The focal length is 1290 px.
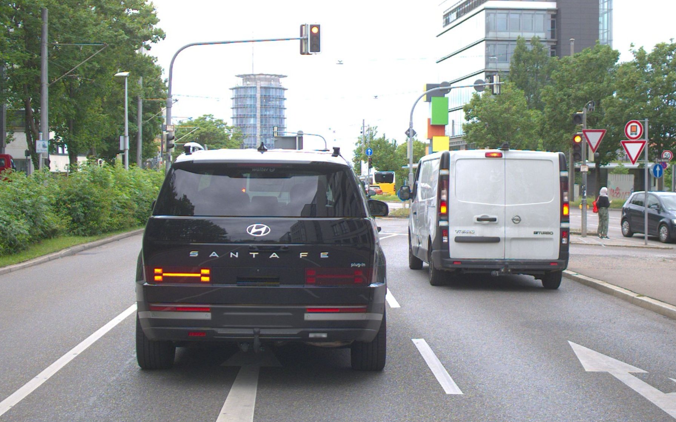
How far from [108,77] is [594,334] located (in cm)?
5271

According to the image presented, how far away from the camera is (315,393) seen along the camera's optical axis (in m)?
9.12

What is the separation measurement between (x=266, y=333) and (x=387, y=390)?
0.96 m

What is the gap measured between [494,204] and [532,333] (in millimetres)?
4784

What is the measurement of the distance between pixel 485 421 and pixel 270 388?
1836mm

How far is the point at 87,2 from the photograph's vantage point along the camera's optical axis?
63.9 m

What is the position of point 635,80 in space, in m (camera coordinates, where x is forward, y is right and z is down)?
(72.61, 16.69, -7.31)

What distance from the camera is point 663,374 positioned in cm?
1022

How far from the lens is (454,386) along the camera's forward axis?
953 cm

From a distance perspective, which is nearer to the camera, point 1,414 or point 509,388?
point 1,414

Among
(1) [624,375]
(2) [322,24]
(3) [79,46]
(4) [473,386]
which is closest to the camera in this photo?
(4) [473,386]

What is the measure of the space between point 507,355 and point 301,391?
2610 mm

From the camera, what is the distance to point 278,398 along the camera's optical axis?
29.4ft

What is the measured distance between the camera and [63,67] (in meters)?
56.7

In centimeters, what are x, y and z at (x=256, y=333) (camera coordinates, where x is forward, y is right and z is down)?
(877, -55, 82)

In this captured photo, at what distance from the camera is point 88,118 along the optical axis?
212 feet

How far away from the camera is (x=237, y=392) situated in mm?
9079

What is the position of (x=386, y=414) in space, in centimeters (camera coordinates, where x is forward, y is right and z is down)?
(835, 31, 130)

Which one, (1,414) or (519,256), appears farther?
(519,256)

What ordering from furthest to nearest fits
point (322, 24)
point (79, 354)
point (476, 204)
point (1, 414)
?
point (322, 24) > point (476, 204) > point (79, 354) > point (1, 414)

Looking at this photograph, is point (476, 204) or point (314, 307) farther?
point (476, 204)

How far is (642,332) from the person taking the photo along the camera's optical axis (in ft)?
43.1

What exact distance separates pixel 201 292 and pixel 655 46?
222ft
